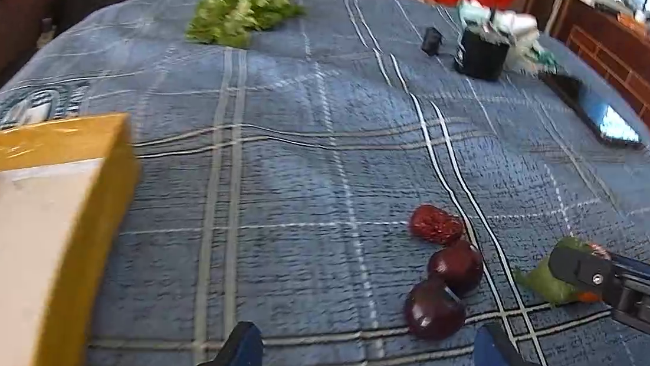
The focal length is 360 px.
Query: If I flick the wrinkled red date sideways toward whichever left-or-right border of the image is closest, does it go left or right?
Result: right
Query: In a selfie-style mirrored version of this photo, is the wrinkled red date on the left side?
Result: yes
